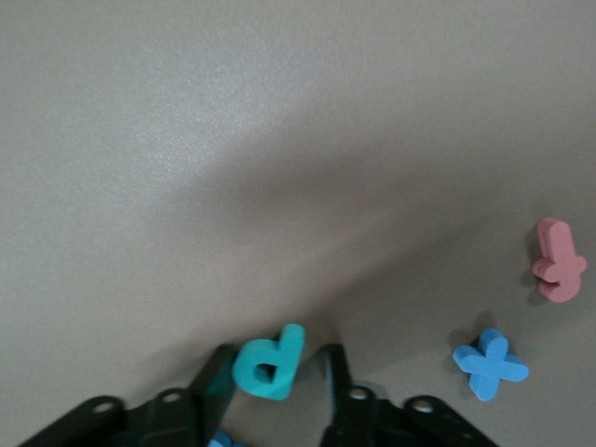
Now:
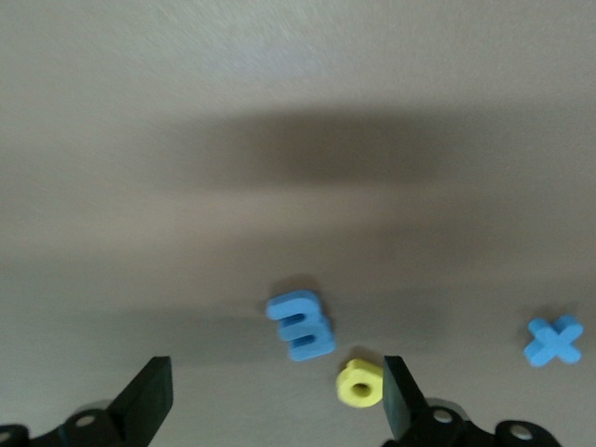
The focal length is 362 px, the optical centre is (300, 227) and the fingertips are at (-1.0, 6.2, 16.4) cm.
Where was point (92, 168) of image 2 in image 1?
out of view
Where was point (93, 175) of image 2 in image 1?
out of view
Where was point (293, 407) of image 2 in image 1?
out of view
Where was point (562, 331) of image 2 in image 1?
[486, 350]
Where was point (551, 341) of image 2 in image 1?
[483, 367]
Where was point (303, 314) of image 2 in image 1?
out of view
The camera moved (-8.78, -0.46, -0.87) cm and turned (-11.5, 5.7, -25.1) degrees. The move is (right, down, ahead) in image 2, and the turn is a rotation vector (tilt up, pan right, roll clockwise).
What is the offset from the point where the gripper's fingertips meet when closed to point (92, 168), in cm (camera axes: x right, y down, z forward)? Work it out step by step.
In image 1: out of view, so can't triangulate
Estimated depth ~ 15.3 cm
Right of the camera = (x - centre x) * depth / focal length = (92 - 300) * 15.3 / 362 = -8.8 cm
Down from the camera = (y - centre y) * depth / focal length = (168 - 227) * 15.3 / 362 = -2.5 cm
From the fingertips = (right, down, depth) - fingertips = (-8.8, -2.5, 15.3) - (-1.0, 6.2, 16.4) = (-7.8, -8.7, -1.1) cm
Between the fingers? no
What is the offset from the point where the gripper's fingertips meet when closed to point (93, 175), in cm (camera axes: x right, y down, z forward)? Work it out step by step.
In image 1: out of view, so can't triangulate
Estimated depth ~ 15.5 cm
Right of the camera ~ -9.0 cm
Down from the camera ~ -2.3 cm
From the fingertips = (right, down, depth) - fingertips = (-9.0, -2.3, 15.5) - (-1.0, 6.2, 16.4) = (-8.0, -8.5, -0.9) cm
Between the fingers? no
